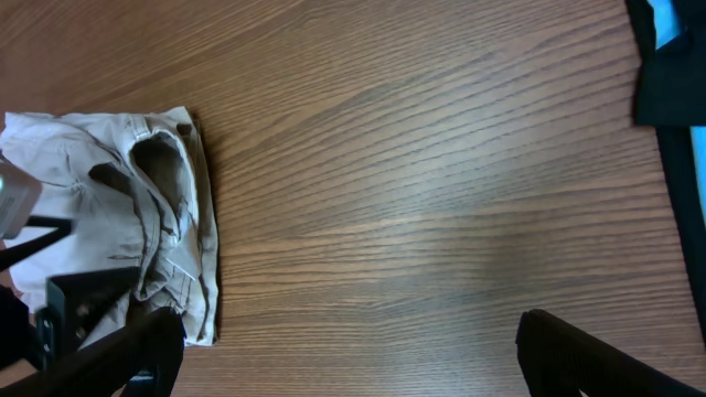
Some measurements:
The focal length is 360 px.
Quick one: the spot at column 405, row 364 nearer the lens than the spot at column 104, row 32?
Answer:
Yep.
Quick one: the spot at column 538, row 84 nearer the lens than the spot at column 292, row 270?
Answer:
Yep.
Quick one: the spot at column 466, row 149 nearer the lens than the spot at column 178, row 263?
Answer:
Yep.
